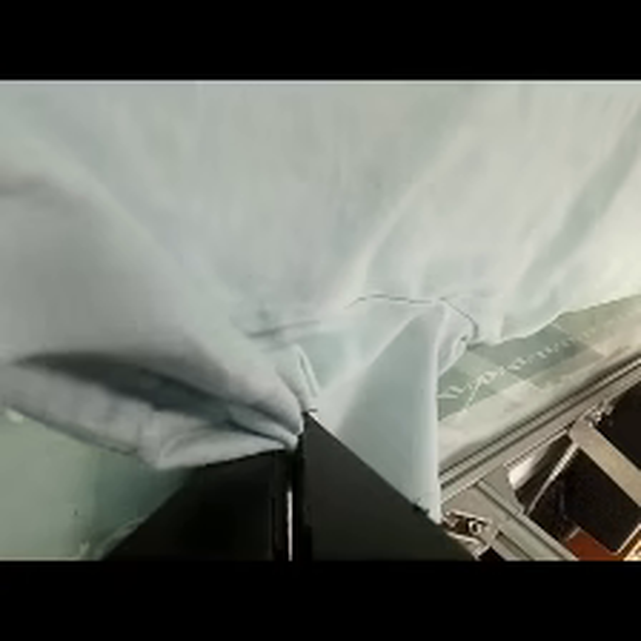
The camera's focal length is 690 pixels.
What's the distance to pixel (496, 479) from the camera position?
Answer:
Roughly 17.9 inches.
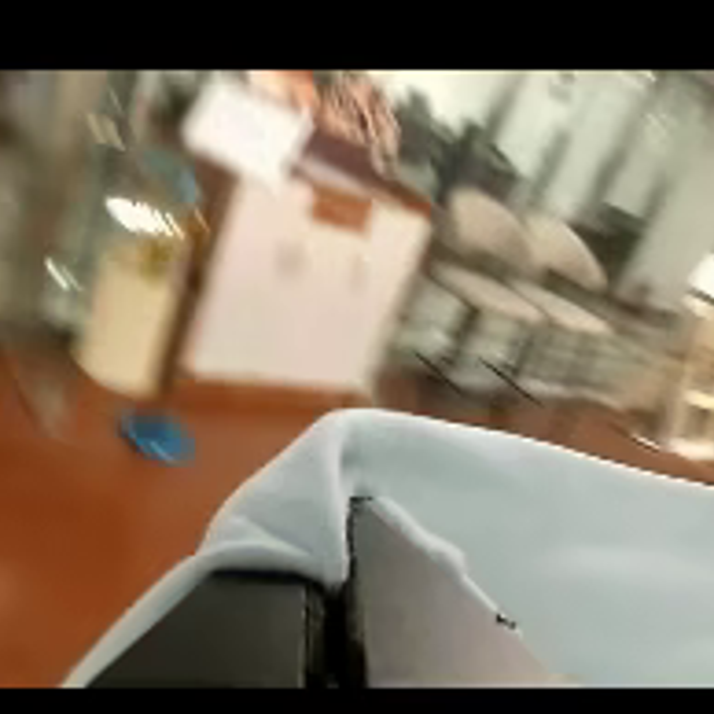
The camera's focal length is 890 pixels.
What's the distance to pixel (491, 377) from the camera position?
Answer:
Roughly 139.0 inches.
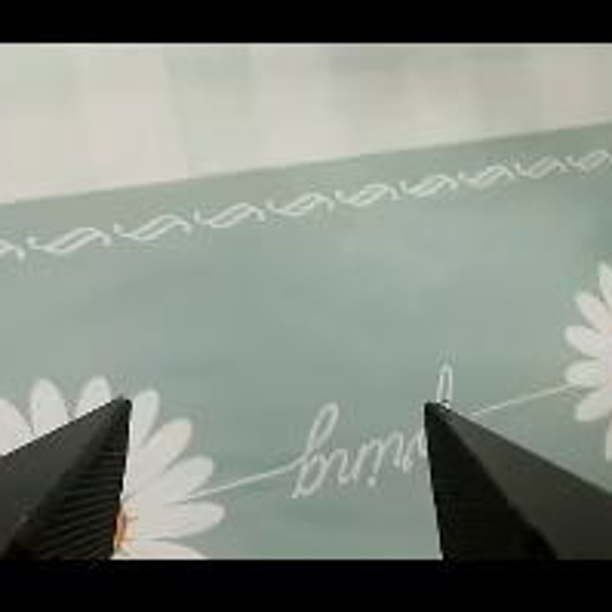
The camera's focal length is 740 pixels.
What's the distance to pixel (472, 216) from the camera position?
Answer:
Roughly 15.0 inches.
